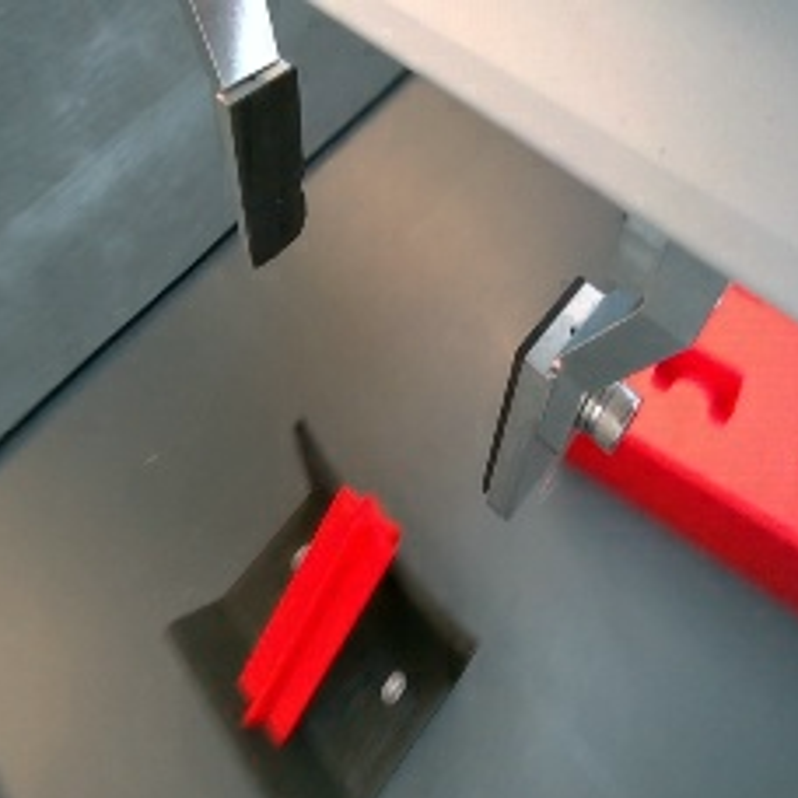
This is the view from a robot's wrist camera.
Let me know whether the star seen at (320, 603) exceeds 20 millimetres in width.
yes
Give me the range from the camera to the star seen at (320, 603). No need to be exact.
The depth is 0.26 metres.
